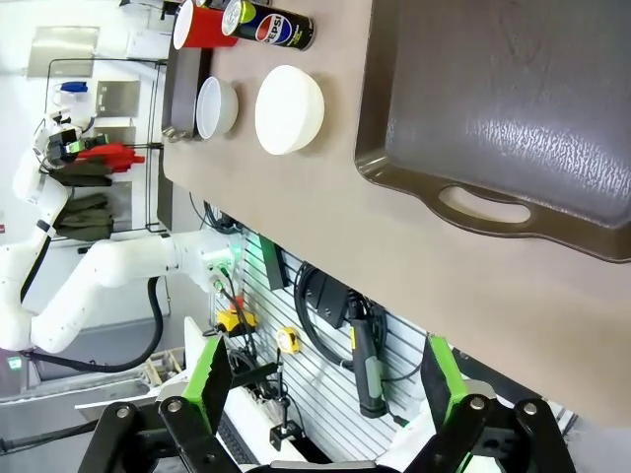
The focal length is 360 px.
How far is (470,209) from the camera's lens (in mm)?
287

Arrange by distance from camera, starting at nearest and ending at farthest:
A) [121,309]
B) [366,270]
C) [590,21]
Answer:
[590,21] < [366,270] < [121,309]

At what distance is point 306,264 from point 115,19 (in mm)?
4239

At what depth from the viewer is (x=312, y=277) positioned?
705 mm

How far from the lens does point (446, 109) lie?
29.6 cm

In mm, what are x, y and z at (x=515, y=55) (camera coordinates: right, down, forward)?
(159, -154, 234)

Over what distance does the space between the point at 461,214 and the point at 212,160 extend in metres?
0.577

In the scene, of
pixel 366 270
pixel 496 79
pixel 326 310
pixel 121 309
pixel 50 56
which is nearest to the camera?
pixel 496 79

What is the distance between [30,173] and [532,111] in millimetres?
1030

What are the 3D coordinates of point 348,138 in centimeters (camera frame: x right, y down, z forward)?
(3.3, -12.3, 40.2)

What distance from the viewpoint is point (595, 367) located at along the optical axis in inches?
8.36

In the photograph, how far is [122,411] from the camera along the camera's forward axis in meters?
0.085

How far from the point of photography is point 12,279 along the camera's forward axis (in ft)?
2.276

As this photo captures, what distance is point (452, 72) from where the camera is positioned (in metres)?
0.284

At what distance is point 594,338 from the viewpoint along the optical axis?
214 mm

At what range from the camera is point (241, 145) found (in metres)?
0.607

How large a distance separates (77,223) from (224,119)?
11.977ft

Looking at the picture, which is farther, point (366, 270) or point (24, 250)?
point (24, 250)

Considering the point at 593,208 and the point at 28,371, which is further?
the point at 28,371

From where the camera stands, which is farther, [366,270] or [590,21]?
[366,270]

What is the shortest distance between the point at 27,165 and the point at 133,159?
3402mm

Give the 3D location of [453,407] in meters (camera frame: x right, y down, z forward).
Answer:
(0.039, 0.048, 0.093)

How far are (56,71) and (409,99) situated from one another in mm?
4324
